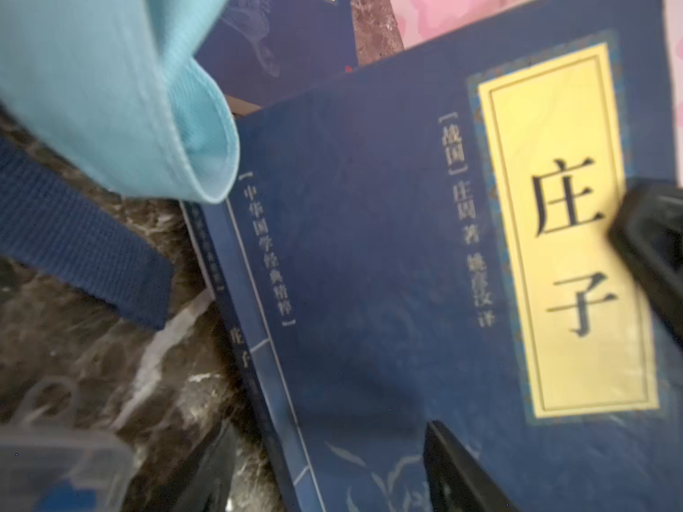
### How far in the gripper's pointing direction does the blue book near (423,284) lie beyond the fingertips? Tell me briefly.
Close to 1.8 cm.

### How far in the gripper's pointing direction does the yellow label near (548,107) lie beyond the fingertips? Tell me briefly.
Close to 2.5 cm.

### In the image from the wrist camera, what shift lines the gripper up on the blue book near (423,284)? Tell me briefly.
3.1 cm right and 4.2 cm up.

### Does reaching the yellow label near (548,107) mean moving the hand left or right? Answer in a sentence.
It's right for the yellow label near (548,107).

### In the image seen by the wrist camera, must the arm shift upward or downward to aim at the yellow label near (548,107)? Tell me briefly.
Up from the camera's view.

